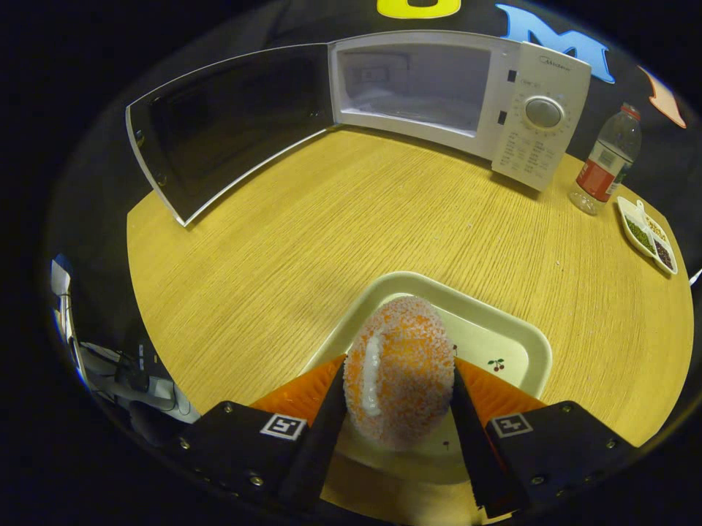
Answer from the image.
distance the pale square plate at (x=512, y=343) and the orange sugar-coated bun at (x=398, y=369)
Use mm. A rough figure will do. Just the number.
101
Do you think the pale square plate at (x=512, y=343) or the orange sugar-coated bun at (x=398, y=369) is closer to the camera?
orange sugar-coated bun
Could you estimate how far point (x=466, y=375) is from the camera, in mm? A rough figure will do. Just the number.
104
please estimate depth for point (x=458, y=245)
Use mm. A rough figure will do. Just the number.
192
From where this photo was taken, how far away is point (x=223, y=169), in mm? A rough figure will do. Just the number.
260
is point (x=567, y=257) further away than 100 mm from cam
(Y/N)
Y
